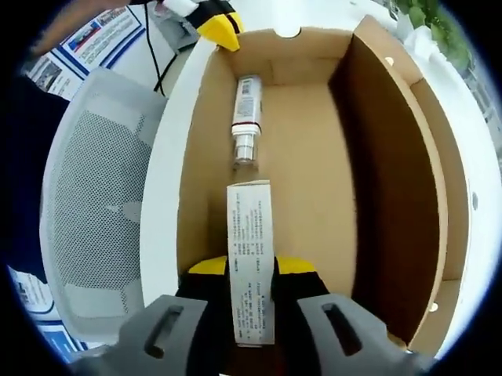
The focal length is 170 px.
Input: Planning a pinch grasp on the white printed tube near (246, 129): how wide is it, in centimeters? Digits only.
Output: 2.7
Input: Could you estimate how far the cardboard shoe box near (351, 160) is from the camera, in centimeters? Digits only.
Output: 14.8
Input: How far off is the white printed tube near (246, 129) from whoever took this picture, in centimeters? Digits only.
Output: 15.2
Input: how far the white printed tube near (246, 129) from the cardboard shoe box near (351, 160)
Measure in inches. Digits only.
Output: 4.4
